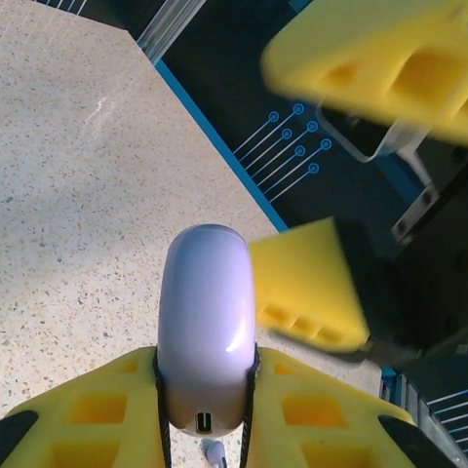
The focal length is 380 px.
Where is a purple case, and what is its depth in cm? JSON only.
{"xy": [206, 316], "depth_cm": 7.4}
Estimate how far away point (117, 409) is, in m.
0.069
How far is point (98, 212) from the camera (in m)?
0.354
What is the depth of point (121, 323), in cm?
30.1
